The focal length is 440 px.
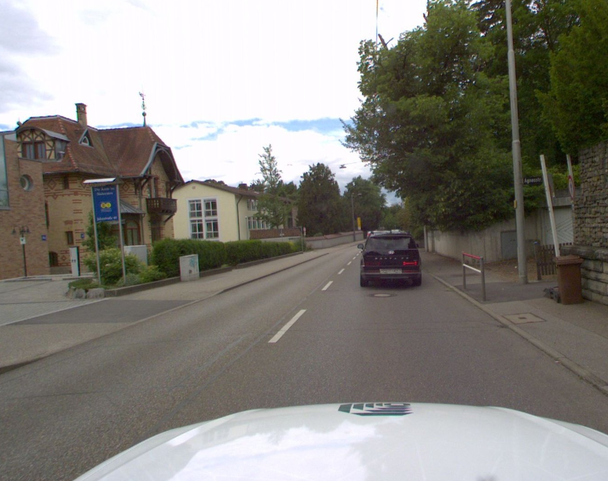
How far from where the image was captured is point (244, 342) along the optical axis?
6838 mm

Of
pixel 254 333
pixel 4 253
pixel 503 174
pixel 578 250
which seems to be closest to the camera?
pixel 254 333

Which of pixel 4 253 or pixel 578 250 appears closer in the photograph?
pixel 578 250

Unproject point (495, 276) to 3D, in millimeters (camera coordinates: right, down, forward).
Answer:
(6508, 1188, 14036)

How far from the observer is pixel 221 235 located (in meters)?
63.4

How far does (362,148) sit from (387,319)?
1321 cm

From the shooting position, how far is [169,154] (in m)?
38.0

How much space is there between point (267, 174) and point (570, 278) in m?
60.7

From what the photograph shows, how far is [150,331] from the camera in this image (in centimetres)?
904

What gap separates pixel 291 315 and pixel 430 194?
39.4ft

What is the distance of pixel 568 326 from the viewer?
6.21 m

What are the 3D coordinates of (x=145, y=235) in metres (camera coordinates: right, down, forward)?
(-11.59, -0.35, 35.60)

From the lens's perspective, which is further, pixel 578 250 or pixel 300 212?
pixel 300 212

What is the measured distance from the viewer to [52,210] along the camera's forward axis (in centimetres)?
3059

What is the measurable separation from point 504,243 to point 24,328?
1675 centimetres

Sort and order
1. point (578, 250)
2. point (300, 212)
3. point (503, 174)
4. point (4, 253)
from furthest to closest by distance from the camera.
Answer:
point (300, 212), point (4, 253), point (503, 174), point (578, 250)

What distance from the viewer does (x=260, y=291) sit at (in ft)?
47.3

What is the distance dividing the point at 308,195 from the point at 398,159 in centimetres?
5415

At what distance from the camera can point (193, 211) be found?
212 feet

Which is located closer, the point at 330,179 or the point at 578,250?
the point at 578,250

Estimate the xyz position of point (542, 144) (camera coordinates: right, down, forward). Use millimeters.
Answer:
(14198, -5634, 24259)

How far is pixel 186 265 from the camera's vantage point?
1938 centimetres

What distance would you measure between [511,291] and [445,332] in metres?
4.31
